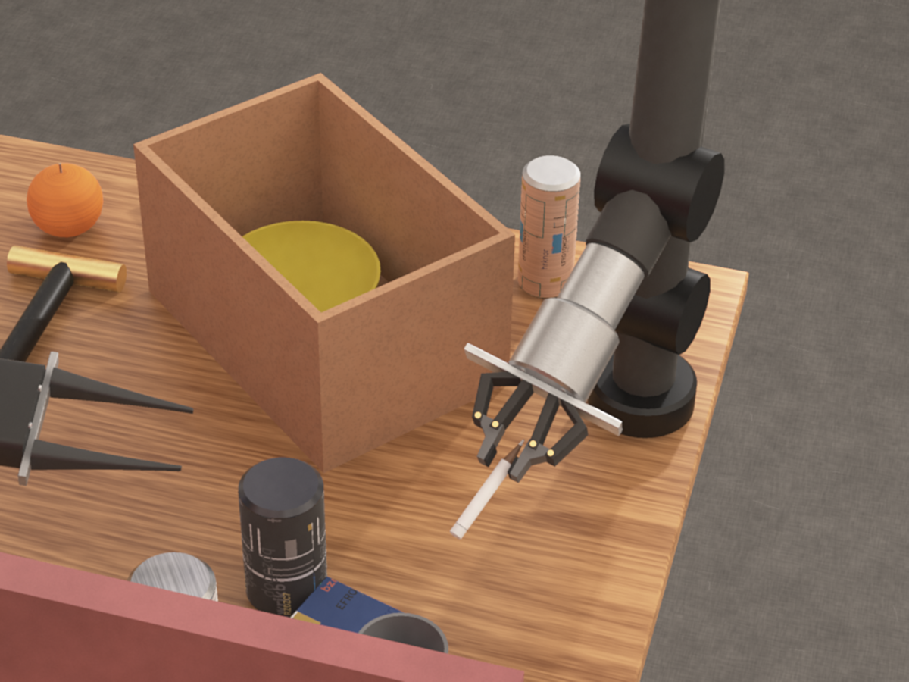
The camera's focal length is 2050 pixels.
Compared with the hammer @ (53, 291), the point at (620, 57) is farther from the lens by 6.8 feet.
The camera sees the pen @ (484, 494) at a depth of 5.0 feet.
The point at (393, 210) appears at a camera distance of 6.2 feet.
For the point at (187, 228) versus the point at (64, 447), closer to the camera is the point at (64, 447).
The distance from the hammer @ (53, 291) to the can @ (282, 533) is 1.5 feet.
